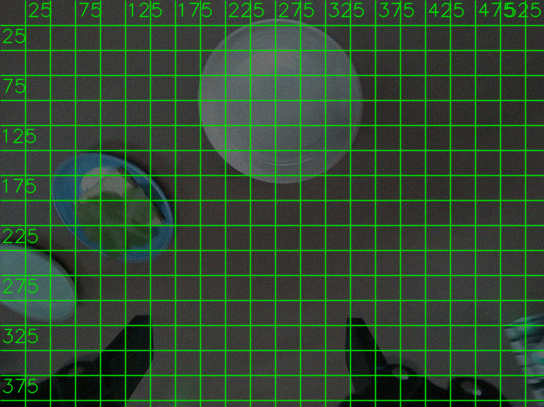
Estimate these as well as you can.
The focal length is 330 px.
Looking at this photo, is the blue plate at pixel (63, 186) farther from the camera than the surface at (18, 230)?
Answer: no
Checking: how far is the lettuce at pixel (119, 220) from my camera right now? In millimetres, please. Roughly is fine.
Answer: About 519 mm from the camera.
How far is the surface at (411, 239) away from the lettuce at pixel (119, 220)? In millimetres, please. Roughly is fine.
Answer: It comes to 456 mm.
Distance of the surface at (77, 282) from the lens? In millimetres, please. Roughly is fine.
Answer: I'd estimate 660 mm.
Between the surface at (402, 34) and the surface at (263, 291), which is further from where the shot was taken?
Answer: That's the surface at (263, 291).
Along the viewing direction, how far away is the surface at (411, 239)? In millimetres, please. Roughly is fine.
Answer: Close to 502 mm.
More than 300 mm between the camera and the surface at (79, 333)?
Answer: yes
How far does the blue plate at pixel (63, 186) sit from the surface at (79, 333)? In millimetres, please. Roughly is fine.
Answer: The distance is about 422 mm.
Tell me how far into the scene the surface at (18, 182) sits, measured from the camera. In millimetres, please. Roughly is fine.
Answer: The surface at (18, 182) sits about 547 mm away.
